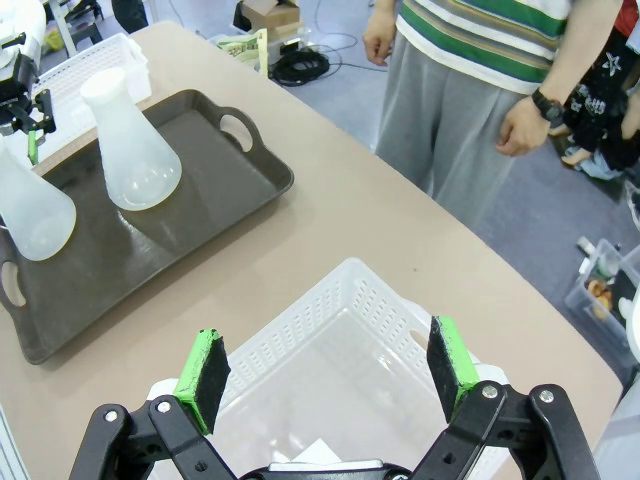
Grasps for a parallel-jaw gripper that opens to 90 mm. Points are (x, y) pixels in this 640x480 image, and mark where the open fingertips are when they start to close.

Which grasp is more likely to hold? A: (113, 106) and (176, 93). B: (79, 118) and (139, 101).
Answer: B

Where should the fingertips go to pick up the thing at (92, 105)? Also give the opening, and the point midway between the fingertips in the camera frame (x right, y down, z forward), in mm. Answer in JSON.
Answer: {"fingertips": [[75, 115], [143, 103]], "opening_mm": 88, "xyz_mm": [-224, -146, 316]}

